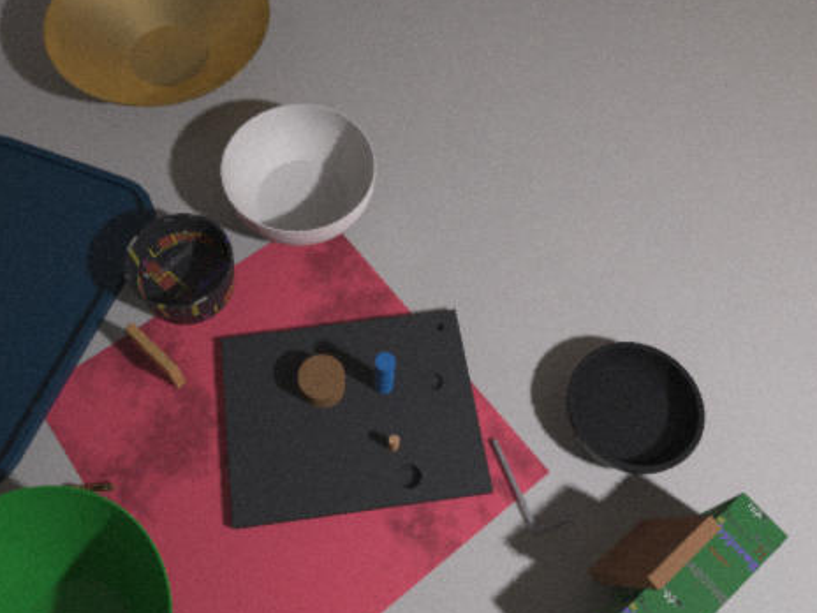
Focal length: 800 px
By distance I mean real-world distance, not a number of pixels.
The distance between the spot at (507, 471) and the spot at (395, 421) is 9 cm.
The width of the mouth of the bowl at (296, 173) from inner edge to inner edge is 12 cm.
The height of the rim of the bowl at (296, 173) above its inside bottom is 5 cm.
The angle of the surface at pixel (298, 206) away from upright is 90°.
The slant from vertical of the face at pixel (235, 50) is 54°.
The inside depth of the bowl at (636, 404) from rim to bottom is 2 cm.
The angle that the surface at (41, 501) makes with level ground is 69°.
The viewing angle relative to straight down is 25°.
